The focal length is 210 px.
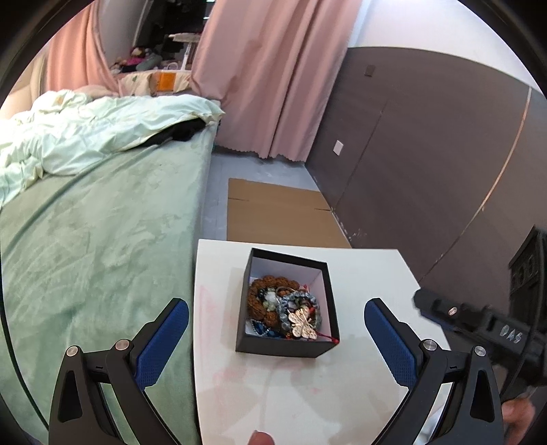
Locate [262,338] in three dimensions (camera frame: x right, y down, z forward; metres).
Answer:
(-0.012, 0.095, 0.183)

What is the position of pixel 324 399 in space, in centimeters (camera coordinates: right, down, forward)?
(5.9, 19.4, 19.4)

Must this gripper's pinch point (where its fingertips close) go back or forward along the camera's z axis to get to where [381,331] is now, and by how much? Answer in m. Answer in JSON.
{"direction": "back", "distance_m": 0.046}

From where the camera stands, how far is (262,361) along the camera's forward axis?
21.6 centimetres

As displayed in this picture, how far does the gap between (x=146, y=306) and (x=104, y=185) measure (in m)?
0.329

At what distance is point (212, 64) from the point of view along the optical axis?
97.8cm

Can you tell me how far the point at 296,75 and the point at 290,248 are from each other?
142.8 centimetres

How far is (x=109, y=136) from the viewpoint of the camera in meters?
0.413

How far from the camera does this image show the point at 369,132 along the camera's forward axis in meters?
1.020

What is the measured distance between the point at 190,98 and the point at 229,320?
30.82 inches

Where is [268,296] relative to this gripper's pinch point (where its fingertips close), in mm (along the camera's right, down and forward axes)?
(-8, 35, 117)

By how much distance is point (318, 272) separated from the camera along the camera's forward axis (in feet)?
0.942

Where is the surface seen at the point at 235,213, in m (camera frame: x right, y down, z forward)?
(-0.213, -0.134, 1.113)

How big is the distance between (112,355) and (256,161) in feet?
5.730

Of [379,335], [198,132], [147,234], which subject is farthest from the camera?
[198,132]

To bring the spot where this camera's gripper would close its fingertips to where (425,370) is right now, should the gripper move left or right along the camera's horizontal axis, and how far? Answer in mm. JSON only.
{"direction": "right", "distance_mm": 53}

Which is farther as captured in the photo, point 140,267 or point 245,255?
point 245,255

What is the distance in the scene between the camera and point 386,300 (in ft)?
1.098

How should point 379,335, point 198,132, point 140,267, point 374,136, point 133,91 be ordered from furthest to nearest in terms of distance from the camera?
point 133,91 > point 374,136 > point 198,132 > point 140,267 > point 379,335

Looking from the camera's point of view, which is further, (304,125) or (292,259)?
(304,125)

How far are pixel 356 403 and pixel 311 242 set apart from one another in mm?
926

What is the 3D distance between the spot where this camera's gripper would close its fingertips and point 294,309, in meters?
0.119

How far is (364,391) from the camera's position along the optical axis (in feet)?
0.679

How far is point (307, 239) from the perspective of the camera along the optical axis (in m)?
1.109

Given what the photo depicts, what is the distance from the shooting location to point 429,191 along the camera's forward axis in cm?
67.4

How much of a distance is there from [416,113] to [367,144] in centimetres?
38.6
